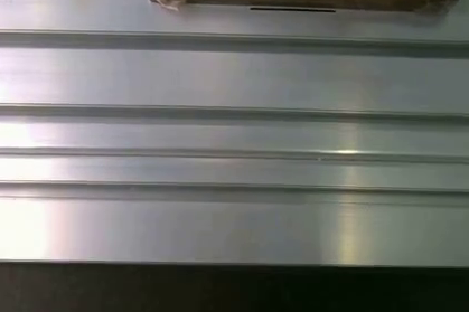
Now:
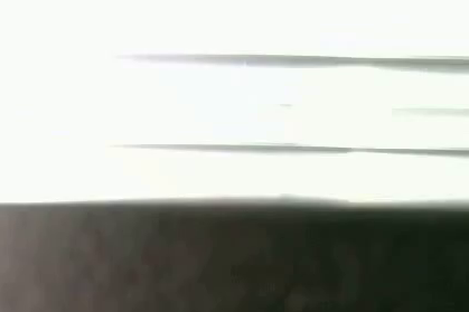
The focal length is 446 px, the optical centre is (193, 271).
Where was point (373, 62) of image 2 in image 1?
[377, 118]
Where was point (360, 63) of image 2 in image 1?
[366, 118]
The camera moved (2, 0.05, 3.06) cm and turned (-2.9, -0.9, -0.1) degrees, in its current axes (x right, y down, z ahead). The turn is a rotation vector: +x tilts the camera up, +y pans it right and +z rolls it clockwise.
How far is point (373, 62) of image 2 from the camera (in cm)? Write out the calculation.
In image 1: (377, 118)
Lens distortion: small
Corrected for the turn = (377, 118) rotated by (2.9, 0.9, 0.1) degrees = (389, 92)
Shift in y = 92 - 62 = 30 px
Pixels from centre = 92 - 271 = -179 px
Depth = (focal length × move down - pixels from centre × move ahead) / shift = (446 × 0.05 - (-179) × 3.06) / 30 = (22.3 - (-547.74)) / 30 = 570.04 / 30 = 19.0 cm
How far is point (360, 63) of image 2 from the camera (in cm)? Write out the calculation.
In image 1: (366, 118)
Lens distortion: small
Corrected for the turn = (366, 118) rotated by (2.9, 0.9, 0.1) degrees = (378, 92)
Shift in y = 92 - 63 = 29 px
Pixels from centre = 92 - 271 = -179 px
Depth = (focal length × move down - pixels from centre × move ahead) / shift = (446 × 0.05 - (-179) × 3.06) / 29 = (22.3 - (-547.74)) / 29 = 570.04 / 29 = 19.7 cm
